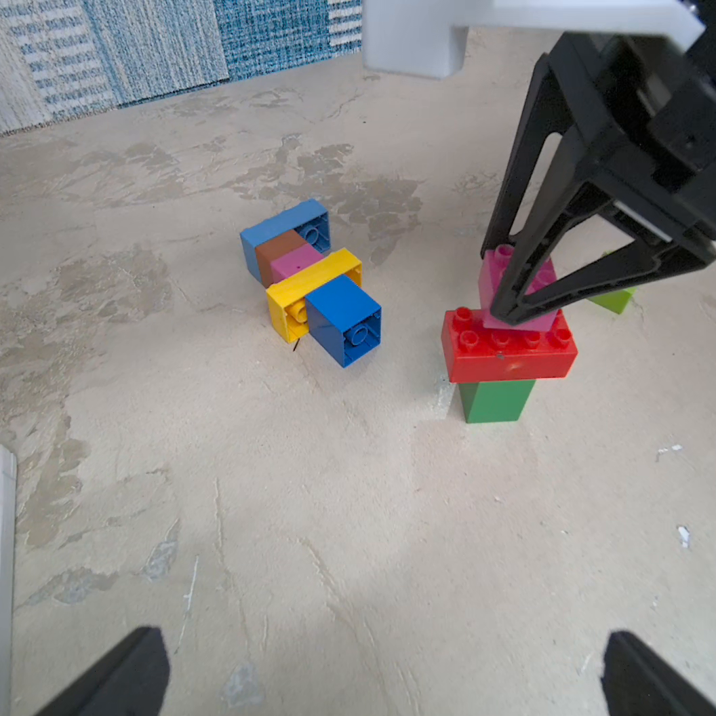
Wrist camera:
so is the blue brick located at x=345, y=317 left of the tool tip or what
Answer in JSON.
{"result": true}
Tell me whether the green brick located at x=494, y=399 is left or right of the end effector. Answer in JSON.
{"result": "right"}
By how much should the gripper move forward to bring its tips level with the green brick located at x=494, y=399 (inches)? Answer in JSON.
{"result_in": 6.2}
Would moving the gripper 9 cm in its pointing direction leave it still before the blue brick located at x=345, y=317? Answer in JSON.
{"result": true}
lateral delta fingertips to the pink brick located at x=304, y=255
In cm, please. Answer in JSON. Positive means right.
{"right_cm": -5.5}
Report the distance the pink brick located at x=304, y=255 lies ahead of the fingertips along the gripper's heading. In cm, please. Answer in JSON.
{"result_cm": 24.0}
